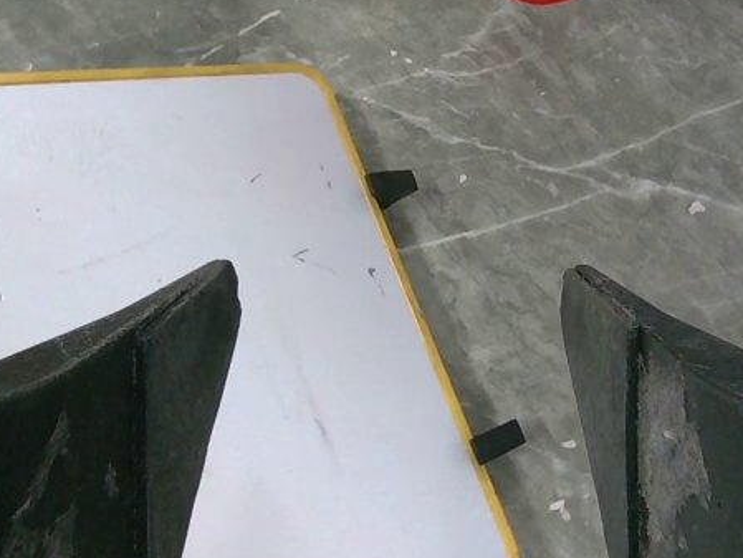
measured fingertip distance to the small whiteboard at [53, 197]: 0.200 m
